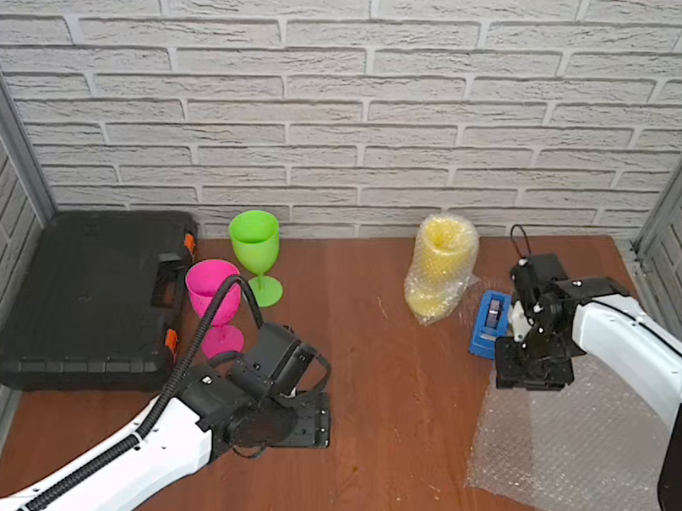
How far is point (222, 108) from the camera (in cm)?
104.6
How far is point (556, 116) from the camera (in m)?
1.054
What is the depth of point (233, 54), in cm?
96.6
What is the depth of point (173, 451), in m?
0.516
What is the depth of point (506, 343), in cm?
85.1
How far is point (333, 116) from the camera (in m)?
1.058
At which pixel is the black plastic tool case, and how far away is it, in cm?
(98, 301), 103.9 cm
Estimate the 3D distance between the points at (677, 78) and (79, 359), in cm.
106.1
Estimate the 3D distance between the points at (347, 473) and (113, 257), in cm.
57.1
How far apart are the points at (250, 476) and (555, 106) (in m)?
0.791
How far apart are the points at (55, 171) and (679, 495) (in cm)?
108.9
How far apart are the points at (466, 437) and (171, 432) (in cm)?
57.6
